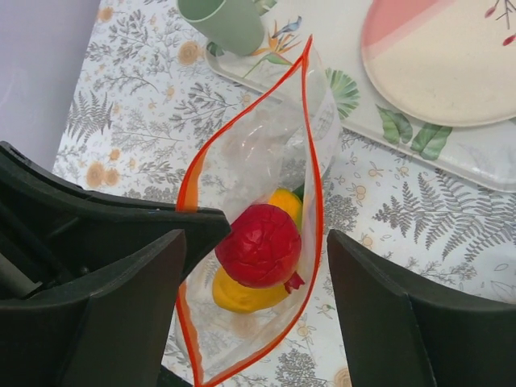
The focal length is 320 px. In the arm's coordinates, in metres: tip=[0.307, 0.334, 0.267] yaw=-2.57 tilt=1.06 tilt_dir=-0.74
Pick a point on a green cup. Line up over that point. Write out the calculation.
Green cup: at (230, 23)
Going straight down, the gripper lands at: (345, 238)
Gap right in the image ≈ -0.108 m
Gap up in the image ≈ 0.248 m
Image right, in the arm's axes = (cos(yaw), sin(yaw)) = (cos(-2.57), sin(-2.57)) = (-0.841, -0.541)
Image up, in the arm's axes = (-sin(yaw), cos(yaw)) = (0.541, -0.841)
Move = gap right * image right + gap up * image up = -0.108 * (-0.841, -0.541) + 0.248 * (0.541, -0.841) = (0.225, -0.150) m
Target = tip + move = (0.307, 0.334) + (0.225, -0.150) = (0.532, 0.184) m
Length of the move = sqrt(0.225^2 + (-0.150)^2) = 0.270 m
Lined up before the move (within 0.02 m)? 0.270 >= 0.02, so no
